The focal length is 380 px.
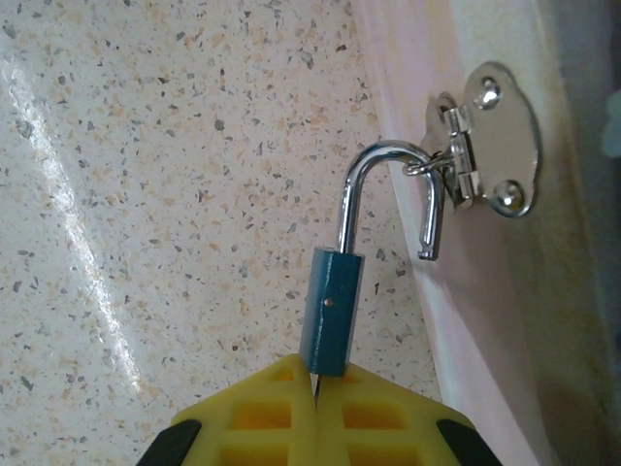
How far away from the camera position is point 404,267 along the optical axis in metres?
0.136

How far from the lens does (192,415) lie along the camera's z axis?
0.216ft

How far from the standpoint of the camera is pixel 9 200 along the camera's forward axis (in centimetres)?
12.4

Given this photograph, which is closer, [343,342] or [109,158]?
[343,342]

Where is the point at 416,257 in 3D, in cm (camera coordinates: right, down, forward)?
(3.6, 0.7, 12.9)

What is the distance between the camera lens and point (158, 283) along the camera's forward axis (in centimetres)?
13.0

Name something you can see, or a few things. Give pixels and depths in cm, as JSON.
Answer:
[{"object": "silver shackle", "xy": [374, 160], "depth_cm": 7.5}]

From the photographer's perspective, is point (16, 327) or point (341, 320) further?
point (16, 327)

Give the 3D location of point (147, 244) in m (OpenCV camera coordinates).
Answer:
(-0.056, 0.002, 0.128)

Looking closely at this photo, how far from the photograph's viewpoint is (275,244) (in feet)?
0.432

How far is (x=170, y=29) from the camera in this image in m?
0.123

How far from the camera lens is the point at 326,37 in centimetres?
12.6

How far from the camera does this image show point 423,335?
0.457 ft

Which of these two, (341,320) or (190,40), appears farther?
(190,40)

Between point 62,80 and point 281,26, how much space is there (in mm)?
73

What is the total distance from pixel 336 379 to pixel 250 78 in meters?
0.098

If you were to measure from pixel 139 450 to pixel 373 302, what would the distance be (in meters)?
0.100

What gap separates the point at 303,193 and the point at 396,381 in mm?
77
